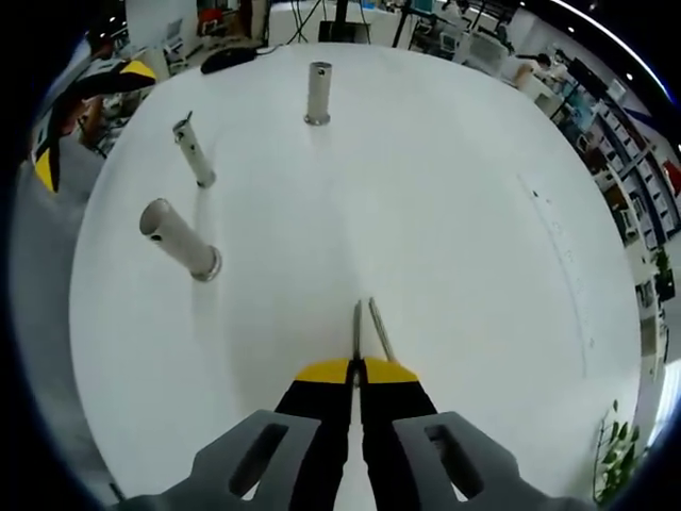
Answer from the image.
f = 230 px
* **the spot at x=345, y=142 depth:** 19 centimeters
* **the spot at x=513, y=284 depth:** 16 centimeters
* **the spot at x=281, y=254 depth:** 14 centimeters
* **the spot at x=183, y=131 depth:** 10 centimeters
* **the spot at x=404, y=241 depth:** 16 centimeters
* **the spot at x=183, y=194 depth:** 15 centimeters
